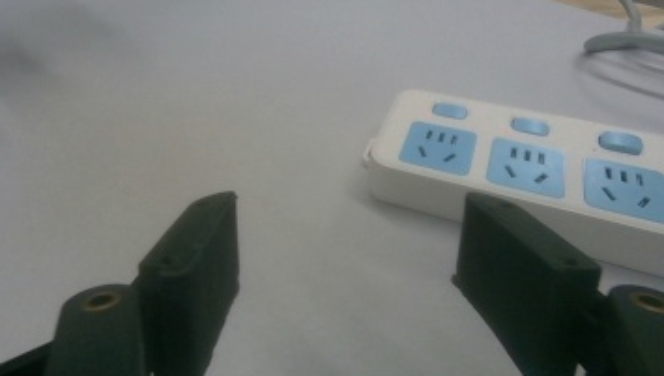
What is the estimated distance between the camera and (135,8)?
0.397 metres

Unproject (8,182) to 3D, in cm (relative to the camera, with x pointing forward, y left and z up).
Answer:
(23.6, 19.6, 0.3)

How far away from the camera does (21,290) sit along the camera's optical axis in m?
0.186

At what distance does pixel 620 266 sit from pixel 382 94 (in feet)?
0.564

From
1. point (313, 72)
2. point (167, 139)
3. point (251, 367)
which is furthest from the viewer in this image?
point (313, 72)

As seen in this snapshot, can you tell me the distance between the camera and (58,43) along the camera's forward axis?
0.352 m

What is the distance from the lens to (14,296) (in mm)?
184

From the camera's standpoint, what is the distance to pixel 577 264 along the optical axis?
0.071 metres

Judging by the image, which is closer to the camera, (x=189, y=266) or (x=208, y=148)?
(x=189, y=266)

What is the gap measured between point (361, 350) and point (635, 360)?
12.3cm

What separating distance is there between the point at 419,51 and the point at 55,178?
275 mm

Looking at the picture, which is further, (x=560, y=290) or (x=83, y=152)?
(x=83, y=152)

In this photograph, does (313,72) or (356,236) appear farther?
(313,72)

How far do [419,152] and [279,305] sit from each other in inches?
3.96

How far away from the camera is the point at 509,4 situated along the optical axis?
0.381 meters

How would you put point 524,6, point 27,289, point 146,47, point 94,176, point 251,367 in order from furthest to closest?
1. point 524,6
2. point 146,47
3. point 94,176
4. point 27,289
5. point 251,367

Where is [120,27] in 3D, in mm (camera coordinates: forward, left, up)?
(369, 197, 150)

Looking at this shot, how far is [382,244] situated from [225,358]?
9.0 centimetres

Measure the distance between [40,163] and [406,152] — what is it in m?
0.225

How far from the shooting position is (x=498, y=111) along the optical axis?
0.229 meters

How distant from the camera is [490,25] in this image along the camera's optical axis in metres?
0.357

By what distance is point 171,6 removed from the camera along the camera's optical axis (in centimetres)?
39.8

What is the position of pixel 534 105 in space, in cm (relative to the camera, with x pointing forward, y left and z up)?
(28.0, -13.6, 5.5)
